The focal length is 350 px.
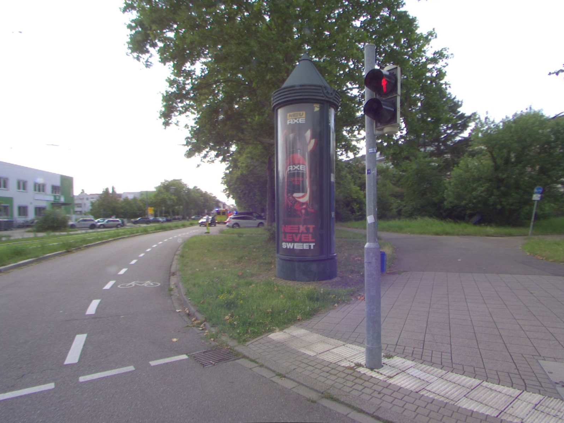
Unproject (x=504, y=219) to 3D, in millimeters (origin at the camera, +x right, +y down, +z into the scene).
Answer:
(17644, 572, 27284)

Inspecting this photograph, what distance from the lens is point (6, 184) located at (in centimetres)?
5232

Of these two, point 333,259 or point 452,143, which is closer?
point 333,259

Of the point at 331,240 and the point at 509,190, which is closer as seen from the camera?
the point at 331,240

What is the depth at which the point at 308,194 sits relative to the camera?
803 cm

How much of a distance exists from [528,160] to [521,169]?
49.8 inches

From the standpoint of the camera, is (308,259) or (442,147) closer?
(308,259)

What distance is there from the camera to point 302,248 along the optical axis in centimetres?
806

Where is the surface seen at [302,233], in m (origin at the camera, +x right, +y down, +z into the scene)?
(0.48, 0.49, 8.04)

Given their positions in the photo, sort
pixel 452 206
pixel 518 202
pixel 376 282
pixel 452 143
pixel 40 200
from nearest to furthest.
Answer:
pixel 376 282, pixel 518 202, pixel 452 206, pixel 452 143, pixel 40 200

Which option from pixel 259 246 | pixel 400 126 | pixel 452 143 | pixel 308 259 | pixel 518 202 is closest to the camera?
pixel 400 126

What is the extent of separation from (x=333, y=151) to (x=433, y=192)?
2769 centimetres

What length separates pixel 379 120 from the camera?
348cm

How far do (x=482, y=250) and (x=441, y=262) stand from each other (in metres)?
4.44

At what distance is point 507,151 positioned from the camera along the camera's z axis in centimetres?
2551

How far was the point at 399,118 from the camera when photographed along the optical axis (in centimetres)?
328

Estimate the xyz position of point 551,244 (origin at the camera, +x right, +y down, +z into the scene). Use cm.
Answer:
(1172, 139, 1490)

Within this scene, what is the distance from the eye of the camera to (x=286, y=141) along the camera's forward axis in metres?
8.30

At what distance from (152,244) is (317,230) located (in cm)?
1248

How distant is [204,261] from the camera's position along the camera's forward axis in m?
10.7

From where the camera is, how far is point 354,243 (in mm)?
16668

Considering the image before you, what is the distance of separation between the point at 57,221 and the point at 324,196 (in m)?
44.9

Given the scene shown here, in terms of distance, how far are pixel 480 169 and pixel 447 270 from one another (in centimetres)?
2009
